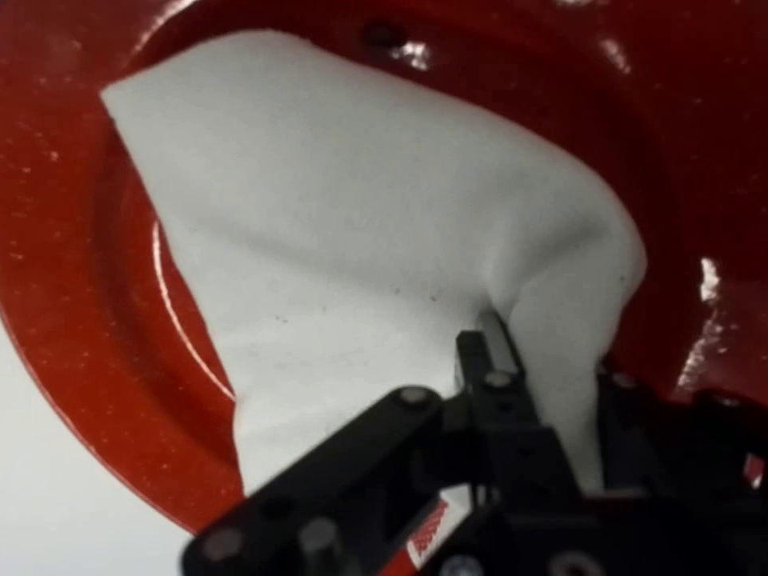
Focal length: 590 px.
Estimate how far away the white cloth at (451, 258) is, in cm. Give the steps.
True size ≈ 14.0 cm
Edges: (177, 263), (643, 255)
Size in pixels = √((643 - 177)² + (263 - 255)²) = 466 px
Depth = focal length · true size / size in pixels = 590 · 14.0 / 466 = 17.7 cm
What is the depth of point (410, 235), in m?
0.17
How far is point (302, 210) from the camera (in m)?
0.17
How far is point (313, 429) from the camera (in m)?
0.20
